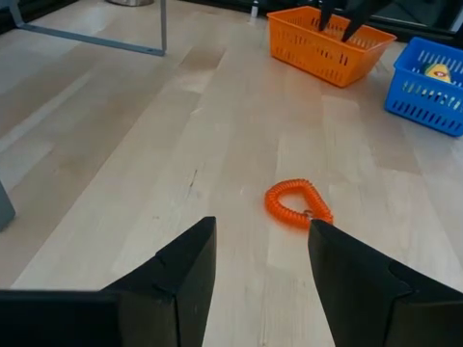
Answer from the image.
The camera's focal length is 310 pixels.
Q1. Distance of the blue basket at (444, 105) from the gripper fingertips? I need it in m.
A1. 0.334 m in a straight line.

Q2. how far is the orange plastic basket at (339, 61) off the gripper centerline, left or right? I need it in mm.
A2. Probably 128 mm to the right.

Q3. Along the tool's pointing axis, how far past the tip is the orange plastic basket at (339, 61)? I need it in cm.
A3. About 33.3 cm, forward only.

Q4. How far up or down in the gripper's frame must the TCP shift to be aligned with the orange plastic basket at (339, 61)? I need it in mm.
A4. It's 57 mm up.

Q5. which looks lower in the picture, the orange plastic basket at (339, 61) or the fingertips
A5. The fingertips are lower in the picture.

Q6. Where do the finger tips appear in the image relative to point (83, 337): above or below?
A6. The finger tips appear above point (83, 337) in the image.

